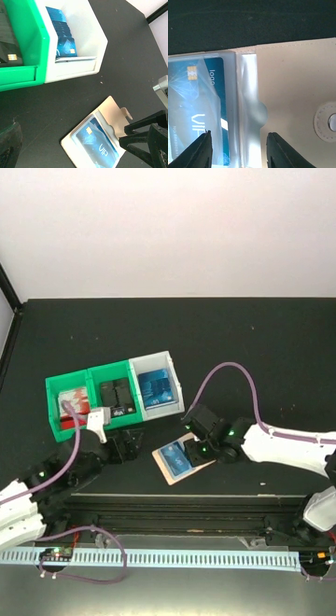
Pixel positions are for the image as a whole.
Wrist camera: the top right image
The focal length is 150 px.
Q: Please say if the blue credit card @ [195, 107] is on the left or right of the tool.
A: left
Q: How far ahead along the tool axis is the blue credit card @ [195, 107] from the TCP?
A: around 34 mm
